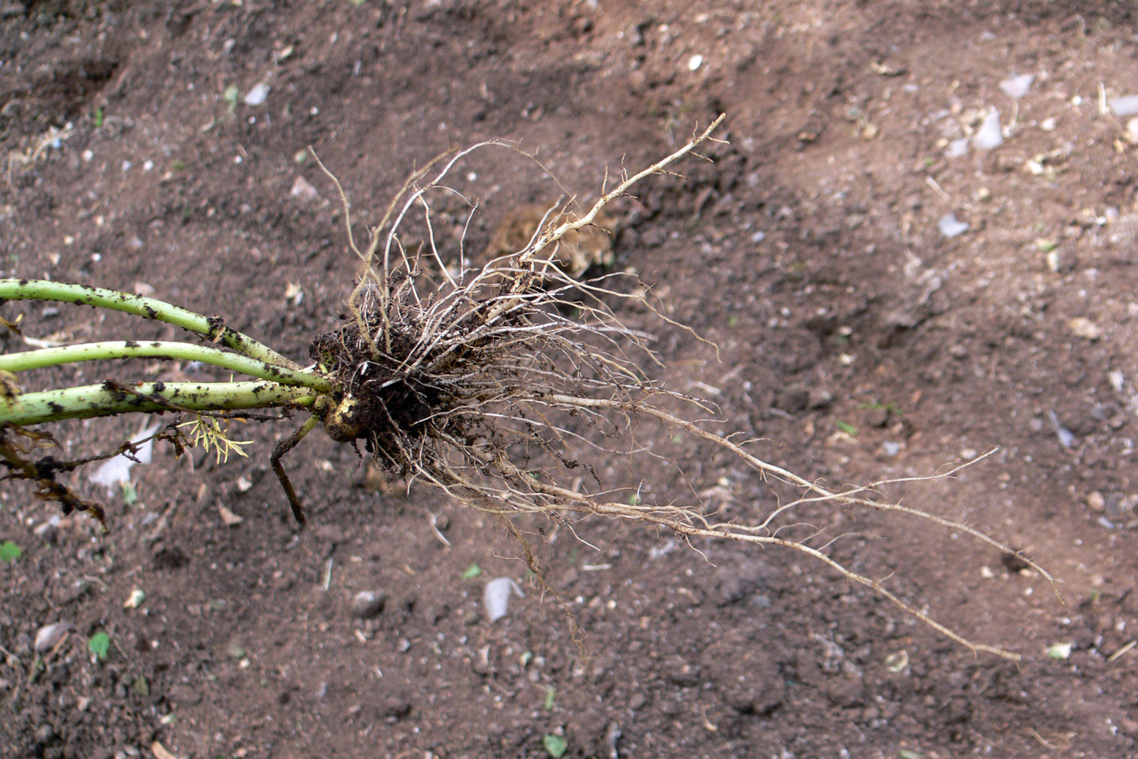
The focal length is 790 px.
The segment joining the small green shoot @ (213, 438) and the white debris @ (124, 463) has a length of 103 millimetres.
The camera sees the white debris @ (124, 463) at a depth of 332 millimetres.
